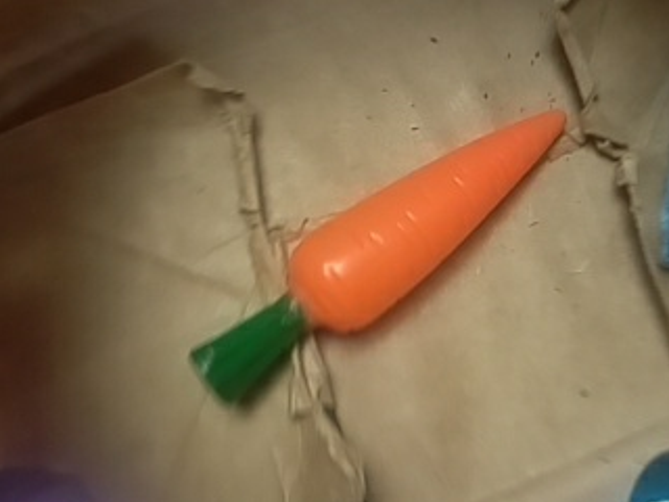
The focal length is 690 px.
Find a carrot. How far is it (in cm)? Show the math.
Position in the image: (373, 252)
Edges: (201, 371), (561, 131)
Span in the image = √((561 − 201)² + (371 − 131)²) = 433 px
True span ≈ 12.4 cm
Distance = focal length × true span / span in the image = 690 × 12.4 / 433 = 19.8 cm
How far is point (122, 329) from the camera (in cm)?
20.3
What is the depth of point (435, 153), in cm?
21.0
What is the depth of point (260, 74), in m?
0.214
